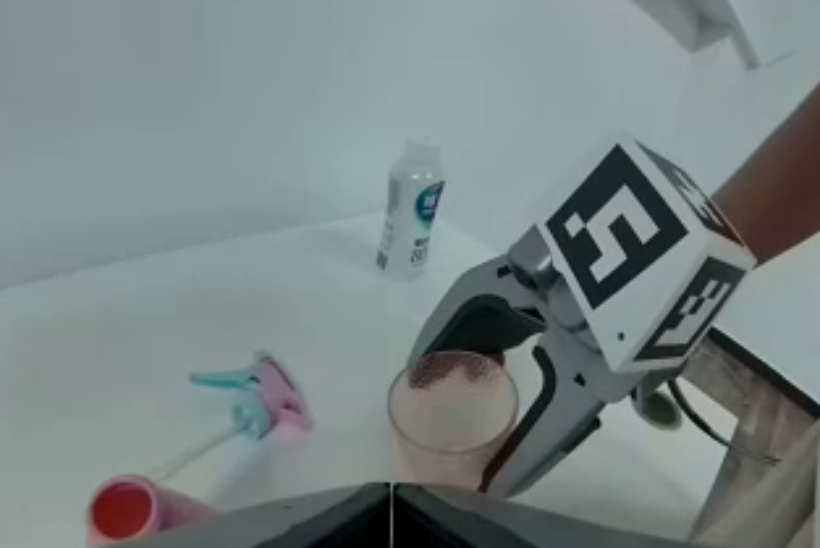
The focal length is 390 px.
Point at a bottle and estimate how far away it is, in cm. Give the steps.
Pixel: (415, 184)
Edges: (403, 275), (421, 143)
Size in pixels = √((421 − 403)² + (275 − 143)²) = 133 px
True size ≈ 16.7 cm
Depth = focal length × true size ÷ size in pixels = 390 × 16.7 ÷ 133 = 49.0 cm
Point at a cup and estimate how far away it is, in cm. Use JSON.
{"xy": [454, 402], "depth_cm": 25.1}
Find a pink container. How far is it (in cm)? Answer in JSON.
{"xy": [129, 509], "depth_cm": 10.9}
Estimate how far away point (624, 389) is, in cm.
16.7
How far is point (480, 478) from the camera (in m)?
0.211
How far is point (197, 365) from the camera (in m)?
0.348
